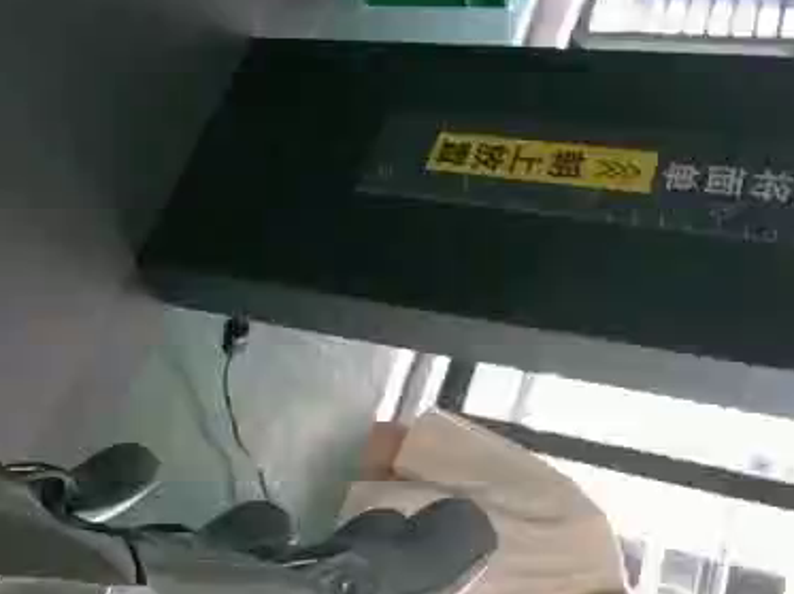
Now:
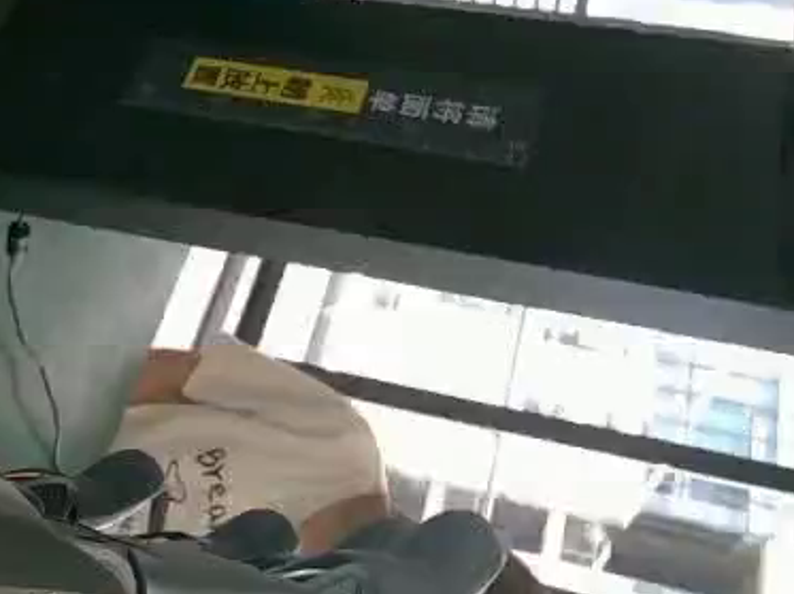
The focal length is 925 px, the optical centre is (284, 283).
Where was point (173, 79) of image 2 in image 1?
[415, 160]
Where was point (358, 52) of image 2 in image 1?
[644, 117]
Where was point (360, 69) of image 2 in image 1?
[647, 138]
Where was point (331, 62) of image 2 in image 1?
[609, 131]
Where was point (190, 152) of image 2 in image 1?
[439, 246]
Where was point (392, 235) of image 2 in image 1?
[708, 349]
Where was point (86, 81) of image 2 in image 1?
[313, 166]
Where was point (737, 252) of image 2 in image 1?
out of view
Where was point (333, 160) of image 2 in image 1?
[620, 253]
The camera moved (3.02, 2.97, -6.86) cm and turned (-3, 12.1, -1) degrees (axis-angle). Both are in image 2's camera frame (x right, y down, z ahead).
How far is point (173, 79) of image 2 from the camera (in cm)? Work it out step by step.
Same point in image 1: (415, 160)
Lens distortion: small
Without the rotation = (415, 160) rotated by (3, -12.1, 1) degrees = (221, 112)
Disparity in x = 221 - 173 = 48 px
Pixels from centre = 221 - 284 = -63 px
Depth = (focal length · move right - pixels from centre · move ahead) / disparity = (925 · 3.02 - (-63) · (-6.86)) / 48 = (2793.5 - 432.18) / 48 = 2361.32 / 48 = 49.2 cm
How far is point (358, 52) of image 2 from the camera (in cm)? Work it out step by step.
Same point in image 1: (644, 117)
Lens distortion: small
Without the rotation = (644, 117) rotated by (3, -12.1, 1) degrees = (439, 82)
Disparity in x = 439 - 358 = 81 px
Pixels from centre = 439 - 284 = 155 px
Depth = (focal length · move right - pixels from centre · move ahead) / disparity = (925 · 3.02 - 155 · (-6.86)) / 81 = (2793.5 - (-1063.3)) / 81 = 3856.8 / 81 = 47.6 cm
